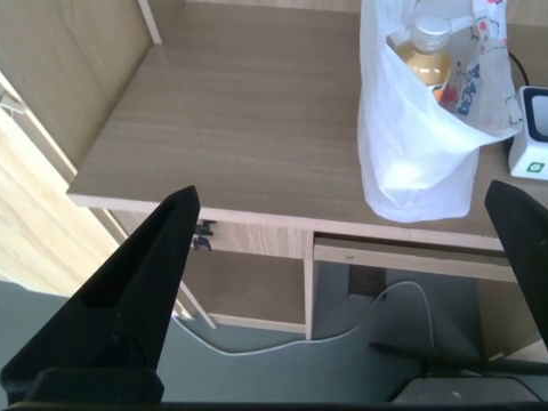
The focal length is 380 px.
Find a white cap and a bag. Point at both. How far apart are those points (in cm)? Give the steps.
White cap: at (432, 29), depth ≈ 36.6 cm
Bag: at (421, 138), depth ≈ 30.6 cm
Offset in the image plane ≈ 12.3 cm
Depth offset = 36.6 − 30.6 = 6.0 cm
Total distance = √(offset in the image plane² + depth offset²) = √(12.3² + 6.0²) = 13.7 cm
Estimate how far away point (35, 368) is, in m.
0.068
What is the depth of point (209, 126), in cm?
52.8
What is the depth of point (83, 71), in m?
0.501
